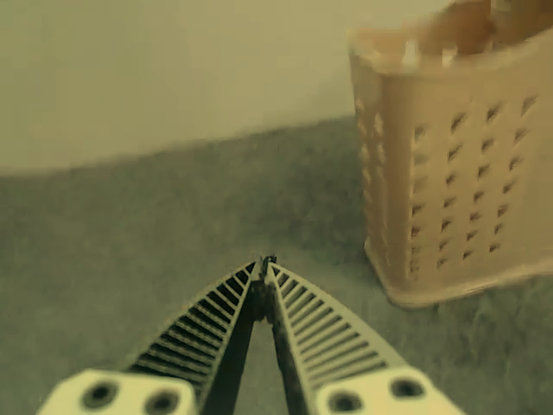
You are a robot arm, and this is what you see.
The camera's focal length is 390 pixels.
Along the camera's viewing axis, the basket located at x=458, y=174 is 184 millimetres out.
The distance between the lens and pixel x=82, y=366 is 262 millimetres.
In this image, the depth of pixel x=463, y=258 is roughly 227 millimetres.
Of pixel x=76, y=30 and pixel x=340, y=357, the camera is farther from pixel x=76, y=30.
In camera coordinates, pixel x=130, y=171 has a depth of 466 millimetres.
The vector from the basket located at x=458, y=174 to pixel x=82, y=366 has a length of 260 millimetres.
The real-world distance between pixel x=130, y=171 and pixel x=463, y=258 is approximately 377 millimetres.
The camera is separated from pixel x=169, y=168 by 454 millimetres.
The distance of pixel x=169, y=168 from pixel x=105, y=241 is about 122 millimetres.
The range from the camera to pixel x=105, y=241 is 367 millimetres.
